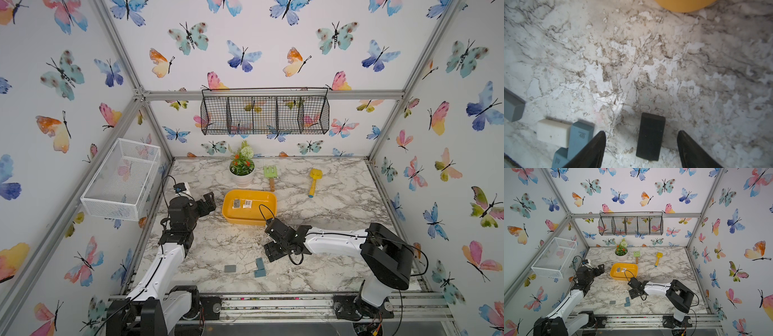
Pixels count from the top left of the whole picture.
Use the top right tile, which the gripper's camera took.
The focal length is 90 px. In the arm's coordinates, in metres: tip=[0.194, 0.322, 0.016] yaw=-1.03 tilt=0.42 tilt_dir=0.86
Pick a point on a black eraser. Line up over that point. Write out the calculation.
Black eraser: at (650, 134)
Going straight down, the gripper lands at: (640, 134)
Offset right in the picture ≈ 0.011 m
Offset up in the picture ≈ 0.001 m
Picture right, in the arm's axes = (cos(yaw), sin(yaw)) = (cos(-1.03), sin(-1.03)) = (0.515, -0.857)
Picture up, in the arm's axes = (-sin(yaw), cos(yaw)) = (0.857, 0.515)
Move = offset right × picture right + offset up × picture up = 0.011 × (0.515, -0.857) + 0.001 × (0.857, 0.515) = (0.007, -0.009) m
Target = tip + move = (0.194, 0.322) + (0.007, -0.009) = (0.201, 0.313) m
Distance to move = √(0.007² + (-0.009)²) = 0.011 m
Lined up to begin with (within 0.02 m)? 0.011 < 0.02, so yes
